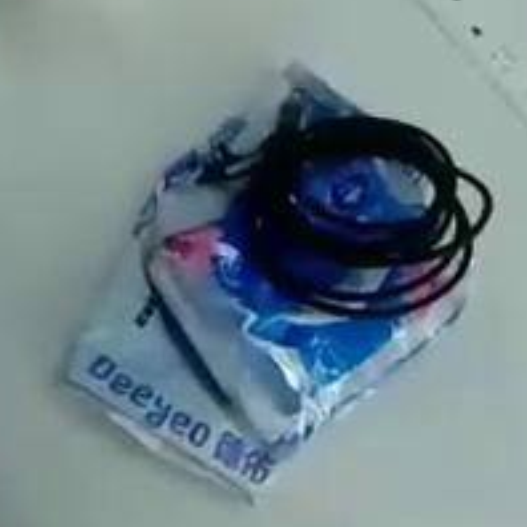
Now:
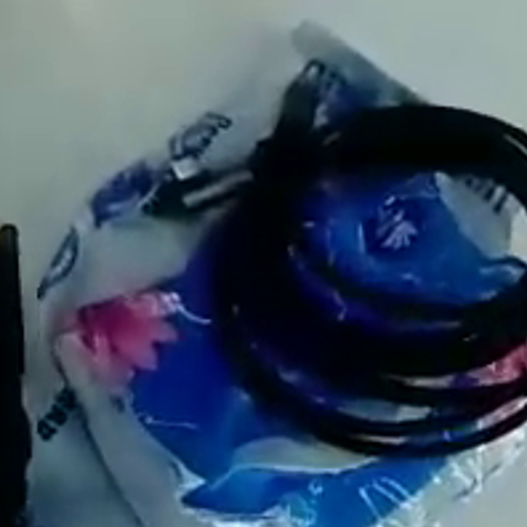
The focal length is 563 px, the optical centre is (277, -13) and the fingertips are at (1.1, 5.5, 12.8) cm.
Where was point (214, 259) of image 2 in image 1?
[243, 208]
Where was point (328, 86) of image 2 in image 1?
[307, 104]
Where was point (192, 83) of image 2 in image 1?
[218, 100]
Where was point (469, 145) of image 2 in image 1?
[395, 142]
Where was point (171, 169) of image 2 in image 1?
[213, 154]
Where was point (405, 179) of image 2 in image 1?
[355, 161]
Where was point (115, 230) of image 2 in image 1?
[177, 193]
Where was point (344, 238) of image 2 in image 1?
[319, 195]
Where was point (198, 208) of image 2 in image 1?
[231, 178]
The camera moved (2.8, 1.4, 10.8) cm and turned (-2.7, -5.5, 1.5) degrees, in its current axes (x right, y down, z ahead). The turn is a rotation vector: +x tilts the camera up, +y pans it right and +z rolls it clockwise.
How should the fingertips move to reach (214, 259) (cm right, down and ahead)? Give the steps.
Same point in image 1: (243, 208)
Lens distortion: large, but it mostly cancels out here
Corrected for the turn = (243, 208) rotated by (2.7, 5.5, -1.5) degrees = (303, 178)
Disparity in x = 303 - 214 = 89 px
Pixels from centre = 303 - 277 = 26 px
Depth = (focal length * move right - pixels from centre * move ahead) / disparity = (563 * 2.8 - 26 * 10.8) / 89 = (1576.4 - 280.8) / 89 = 1295.6 / 89 = 14.6 cm
Right of the camera ~ -1.8 cm
Down from the camera ~ 7.7 cm
From the fingertips = (right, down, depth) - fingertips = (-1.8, 7.7, 14.6) - (1.1, 5.5, 12.8) = (-2.9, 2.2, 1.8) cm
If I closed now, would that point be between the fingertips? no
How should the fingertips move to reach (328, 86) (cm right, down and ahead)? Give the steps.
Same point in image 1: (307, 104)
Lens distortion: small
Corrected for the turn = (307, 104) rotated by (2.7, 5.5, -1.5) degrees = (364, 76)
Disparity in x = 364 - 328 = 36 px
Pixels from centre = 364 - 277 = 87 px
Depth = (focal length * move right - pixels from centre * move ahead) / disparity = (563 * 2.8 - 87 * 10.8) / 36 = (1576.4 - 939.6) / 36 = 636.8 / 36 = 17.7 cm
Right of the camera = (x - centre x) * depth / focal length = (328 - 277) * 17.7 / 563 = 1.6 cm
Down from the camera = (y - centre y) * depth / focal length = (86 - (-13)) * 17.7 / 563 = 3.1 cm
From the fingertips = (right, down, depth) - fingertips = (1.6, 3.1, 17.7) - (1.1, 5.5, 12.8) = (0.5, -2.4, 4.9) cm
If I closed now, would that point be between the fingertips? no
